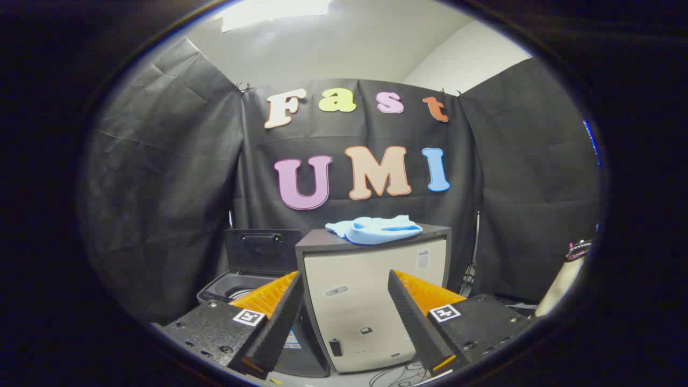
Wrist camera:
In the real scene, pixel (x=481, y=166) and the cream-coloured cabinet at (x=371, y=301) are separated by 1260 millimetres, point to point.
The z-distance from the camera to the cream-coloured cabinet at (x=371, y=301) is 353 millimetres.
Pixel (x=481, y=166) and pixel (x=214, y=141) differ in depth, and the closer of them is pixel (x=214, y=141).
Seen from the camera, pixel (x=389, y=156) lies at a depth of 888 millimetres.
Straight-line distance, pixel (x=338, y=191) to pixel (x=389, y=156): 346 millimetres.
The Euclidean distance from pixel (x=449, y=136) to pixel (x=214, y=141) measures 1416 millimetres.
